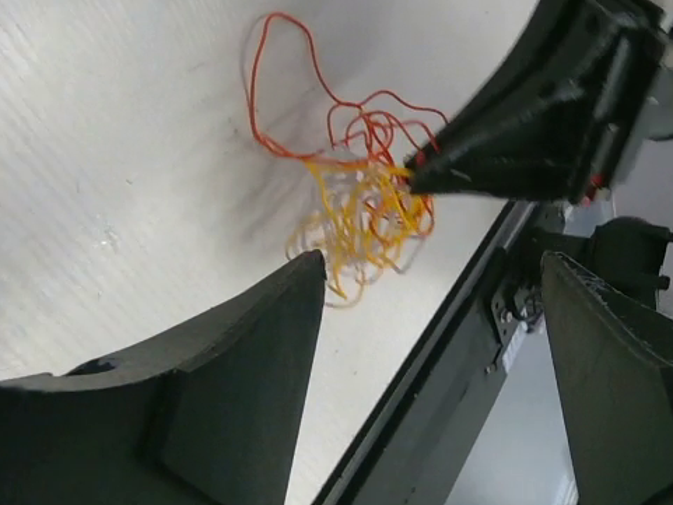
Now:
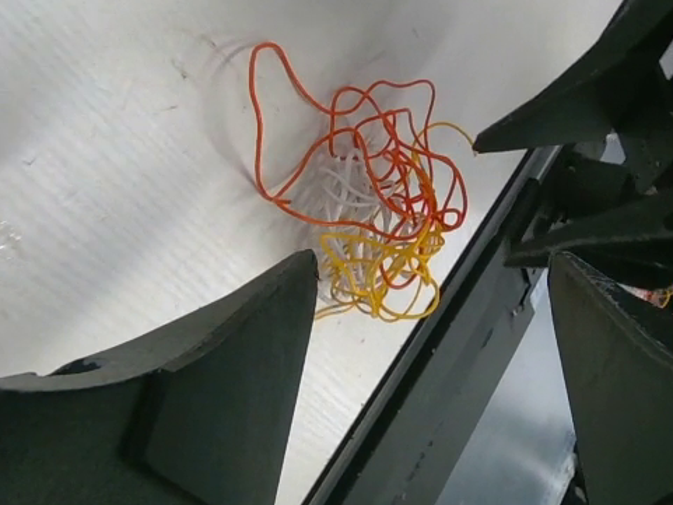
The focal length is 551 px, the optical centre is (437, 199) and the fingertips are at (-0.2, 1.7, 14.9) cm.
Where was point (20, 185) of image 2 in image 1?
[123, 198]
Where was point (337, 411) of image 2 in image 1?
[331, 441]
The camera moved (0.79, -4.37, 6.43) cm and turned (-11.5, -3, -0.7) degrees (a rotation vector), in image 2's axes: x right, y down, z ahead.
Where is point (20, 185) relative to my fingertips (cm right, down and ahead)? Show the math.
Match in image 1: (123, 198)
Lens distortion: small
Corrected for the turn = (123, 198) rotated by (11.5, 3, 0.7) degrees = (155, 84)
Shift in x = 155 - 20 = 135 px
Pixels from centre = 155 - 437 = -282 px
Depth = (focal length × move right - pixels from centre × move ahead) / shift = (551 × 0.79 - (-282) × 6.43) / 135 = (435.29 - (-1813.26)) / 135 = 2248.55 / 135 = 16.7 cm
Right of the camera ≈ -12.9 cm
Down from the camera ≈ -0.4 cm
Offset = (right, down, depth) - fingertips = (-12.9, -0.4, 16.7) - (-0.2, 1.7, 14.9) = (-12.7, -2.1, 1.8) cm
If I closed now, would that point be between the fingertips? no
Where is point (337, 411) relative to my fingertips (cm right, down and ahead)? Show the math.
Match in image 1: (331, 441)
Lens distortion: small
Corrected for the turn = (331, 441) rotated by (11.5, 3, 0.7) degrees = (364, 316)
Shift in y = 316 - 411 = -95 px
Pixels from centre = 316 - 199 = 117 px
Depth = (focal length × move down - pixels from centre × move ahead) / shift = (551 × (-4.37) - 117 × 6.43) / (-95) = (-2407.87 - 752.31) / (-95) = -3160.18 / (-95) = 33.3 cm
Right of the camera = (x - centre x) × depth / focal length = (337 - 437) × 33.3 / 551 = -6.0 cm
Down from the camera = (y - centre y) × depth / focal length = (411 - 199) × 33.3 / 551 = 12.8 cm
Offset = (right, down, depth) - fingertips = (-6.0, 12.8, 33.3) - (-0.2, 1.7, 14.9) = (-5.8, 11.1, 18.4) cm
If I closed now, would that point be between the fingertips? no
